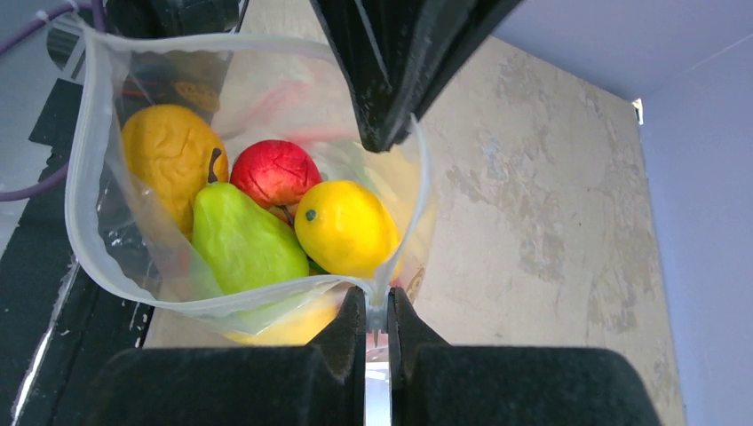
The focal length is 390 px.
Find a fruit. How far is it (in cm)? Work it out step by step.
Location: (170, 142)
Edge pixels: (150, 187), (214, 133)
Size in pixels = √((214 - 150)² + (187 - 133)²) = 84 px
True size ≈ 4.7 cm
Depth = focal length × true size / size in pixels = 390 × 4.7 / 84 = 21.8 cm
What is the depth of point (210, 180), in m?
0.225
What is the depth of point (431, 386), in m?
0.032
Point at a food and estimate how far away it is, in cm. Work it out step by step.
Location: (275, 172)
Edge pixels: (255, 200), (298, 146)
Size in pixels = √((298 - 255)² + (200 - 146)²) = 69 px
True size ≈ 4.3 cm
Depth = focal length × true size / size in pixels = 390 × 4.3 / 69 = 24.3 cm
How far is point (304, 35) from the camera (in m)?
0.484
